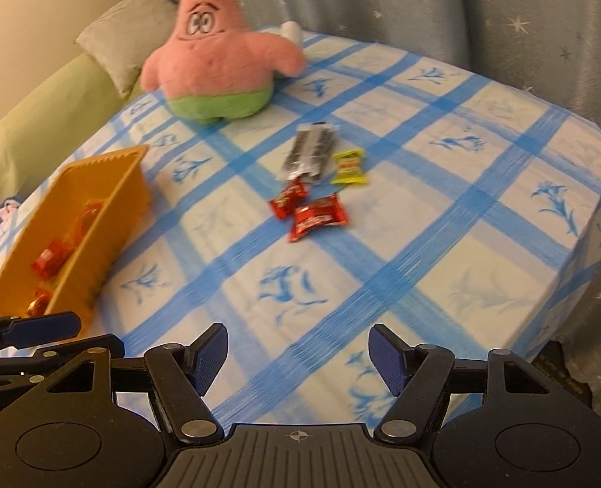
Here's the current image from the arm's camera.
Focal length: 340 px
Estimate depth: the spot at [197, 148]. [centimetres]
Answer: 44.4 centimetres
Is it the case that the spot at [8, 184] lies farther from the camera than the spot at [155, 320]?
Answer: Yes
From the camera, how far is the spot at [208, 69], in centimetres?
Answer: 36.6 centimetres
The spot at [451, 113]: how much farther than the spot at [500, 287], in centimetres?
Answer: 13.0 centimetres
